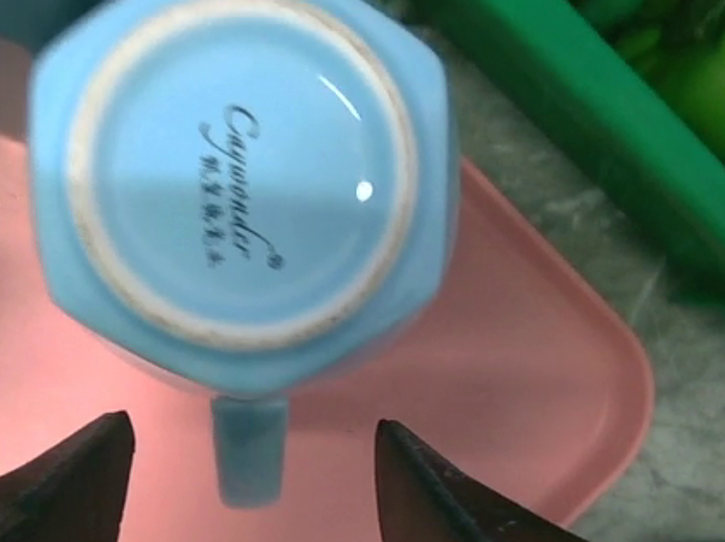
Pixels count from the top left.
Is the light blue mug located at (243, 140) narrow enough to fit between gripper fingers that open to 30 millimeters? Nope
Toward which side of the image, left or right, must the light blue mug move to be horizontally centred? Right
